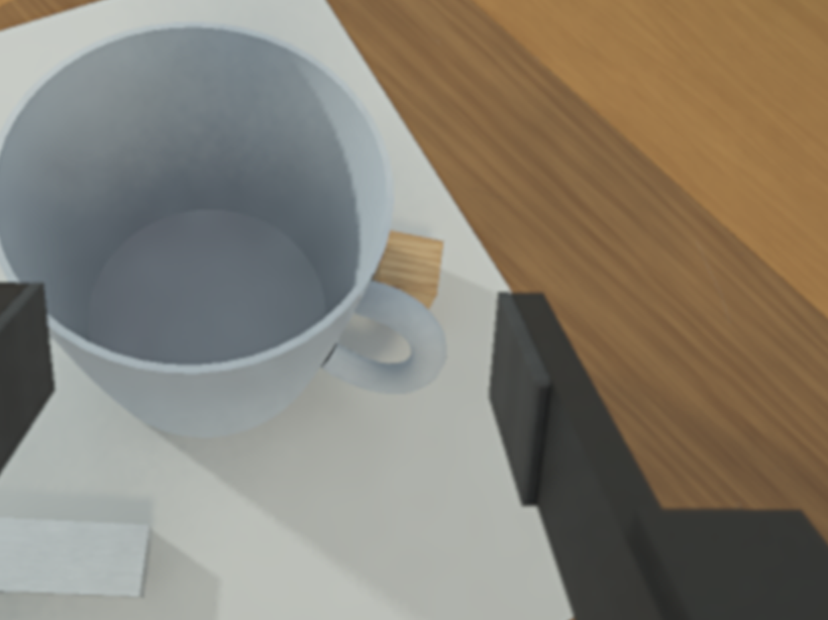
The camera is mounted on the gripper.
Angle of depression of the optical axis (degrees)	66°
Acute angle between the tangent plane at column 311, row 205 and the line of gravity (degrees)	5°
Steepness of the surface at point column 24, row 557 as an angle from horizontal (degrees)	0°
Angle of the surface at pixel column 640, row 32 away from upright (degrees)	90°
